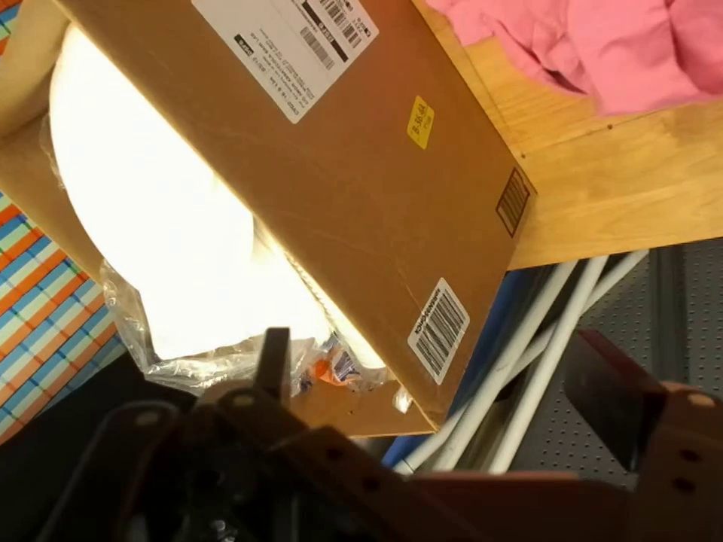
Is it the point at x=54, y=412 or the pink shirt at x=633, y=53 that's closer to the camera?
The pink shirt at x=633, y=53
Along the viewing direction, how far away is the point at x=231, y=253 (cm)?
42.4 cm
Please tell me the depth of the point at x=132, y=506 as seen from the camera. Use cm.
8.3 cm
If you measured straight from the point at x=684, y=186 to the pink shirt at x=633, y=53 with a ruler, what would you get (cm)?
20.8 cm
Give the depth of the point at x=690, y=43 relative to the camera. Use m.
0.401 m
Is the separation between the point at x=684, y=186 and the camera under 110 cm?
Yes
